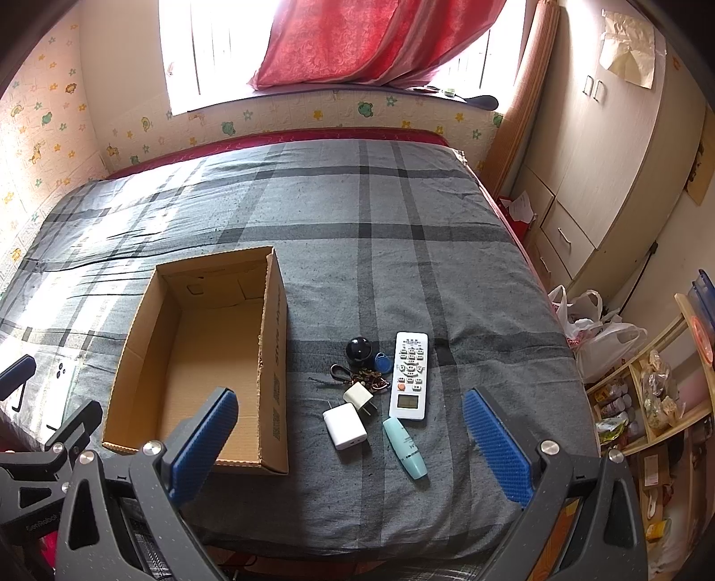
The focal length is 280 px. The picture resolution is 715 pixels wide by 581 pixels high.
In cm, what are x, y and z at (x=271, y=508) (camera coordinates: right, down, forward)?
(-9.9, 24.5, 26.4)

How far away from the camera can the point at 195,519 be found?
0.239 meters

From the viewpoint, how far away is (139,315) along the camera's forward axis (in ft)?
1.030

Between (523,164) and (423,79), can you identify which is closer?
(423,79)

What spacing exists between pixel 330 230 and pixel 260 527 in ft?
1.823

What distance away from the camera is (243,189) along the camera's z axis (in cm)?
70.6

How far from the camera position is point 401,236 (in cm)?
57.1

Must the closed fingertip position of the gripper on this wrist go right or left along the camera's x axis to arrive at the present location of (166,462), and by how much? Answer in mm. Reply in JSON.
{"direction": "left", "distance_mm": 57}

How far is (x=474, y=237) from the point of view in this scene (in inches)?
22.34

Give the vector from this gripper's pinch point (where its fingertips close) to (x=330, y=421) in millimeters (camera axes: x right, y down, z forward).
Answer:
(-28, 103, 195)

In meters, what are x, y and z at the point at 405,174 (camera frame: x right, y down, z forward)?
(0.161, -0.409, 0.747)

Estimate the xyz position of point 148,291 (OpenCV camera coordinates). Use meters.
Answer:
(-0.319, -0.030, 0.344)

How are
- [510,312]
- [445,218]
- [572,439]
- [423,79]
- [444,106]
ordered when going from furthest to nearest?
1. [444,106]
2. [423,79]
3. [445,218]
4. [510,312]
5. [572,439]

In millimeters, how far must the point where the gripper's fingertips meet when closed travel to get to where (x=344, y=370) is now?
266

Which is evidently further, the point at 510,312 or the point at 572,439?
the point at 510,312

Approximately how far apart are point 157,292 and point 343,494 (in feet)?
1.325

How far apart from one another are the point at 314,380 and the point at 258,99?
4.370 feet

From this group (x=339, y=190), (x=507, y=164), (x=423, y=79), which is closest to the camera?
(x=339, y=190)

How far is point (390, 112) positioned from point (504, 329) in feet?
3.908

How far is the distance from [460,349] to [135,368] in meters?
0.480

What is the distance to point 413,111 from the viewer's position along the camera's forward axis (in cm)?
106.7

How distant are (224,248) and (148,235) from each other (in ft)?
1.057

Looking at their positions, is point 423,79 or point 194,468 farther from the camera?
point 423,79

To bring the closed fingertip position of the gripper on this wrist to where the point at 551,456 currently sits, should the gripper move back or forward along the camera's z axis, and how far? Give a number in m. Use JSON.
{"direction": "back", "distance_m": 0.071}

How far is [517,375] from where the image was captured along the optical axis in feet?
1.191

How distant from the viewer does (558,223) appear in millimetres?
957

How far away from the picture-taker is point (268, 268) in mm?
352
